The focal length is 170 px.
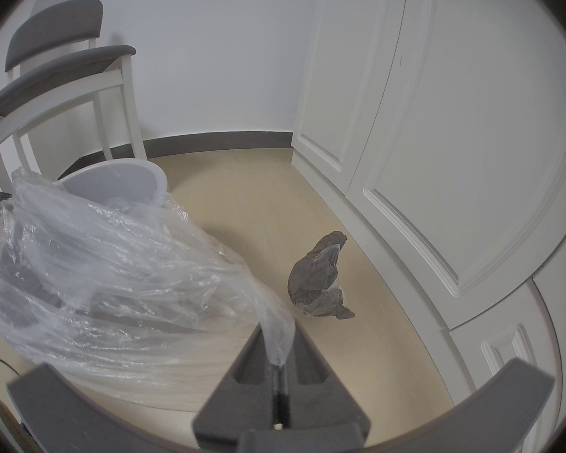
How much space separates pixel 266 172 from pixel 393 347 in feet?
2.256

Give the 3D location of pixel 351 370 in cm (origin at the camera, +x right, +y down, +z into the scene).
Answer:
(12.2, 25.0, 22.9)

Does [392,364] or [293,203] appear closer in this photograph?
[392,364]

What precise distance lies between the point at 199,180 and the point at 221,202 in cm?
16.5

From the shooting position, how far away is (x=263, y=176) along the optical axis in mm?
645

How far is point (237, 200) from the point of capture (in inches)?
20.34

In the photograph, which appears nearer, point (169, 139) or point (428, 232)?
point (428, 232)

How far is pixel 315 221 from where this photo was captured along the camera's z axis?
1.641 feet

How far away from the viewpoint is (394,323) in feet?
0.983

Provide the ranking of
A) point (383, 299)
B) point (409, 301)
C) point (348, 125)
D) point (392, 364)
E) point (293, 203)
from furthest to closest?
1. point (293, 203)
2. point (348, 125)
3. point (383, 299)
4. point (409, 301)
5. point (392, 364)

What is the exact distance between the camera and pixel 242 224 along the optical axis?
44.2 cm

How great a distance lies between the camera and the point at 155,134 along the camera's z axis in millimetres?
613

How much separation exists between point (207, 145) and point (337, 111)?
63.6cm

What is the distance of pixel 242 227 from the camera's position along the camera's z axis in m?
0.435

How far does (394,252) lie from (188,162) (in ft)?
2.685

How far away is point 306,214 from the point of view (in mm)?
514

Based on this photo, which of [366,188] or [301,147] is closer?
[366,188]

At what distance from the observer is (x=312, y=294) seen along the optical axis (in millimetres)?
212

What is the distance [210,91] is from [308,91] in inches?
16.71

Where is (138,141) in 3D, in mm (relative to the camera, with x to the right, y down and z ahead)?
(-369, -222, 324)

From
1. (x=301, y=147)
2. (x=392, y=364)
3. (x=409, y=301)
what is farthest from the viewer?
(x=301, y=147)

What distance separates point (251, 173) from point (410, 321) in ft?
2.274

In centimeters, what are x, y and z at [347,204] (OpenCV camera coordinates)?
(18.3, -6.2, 46.4)
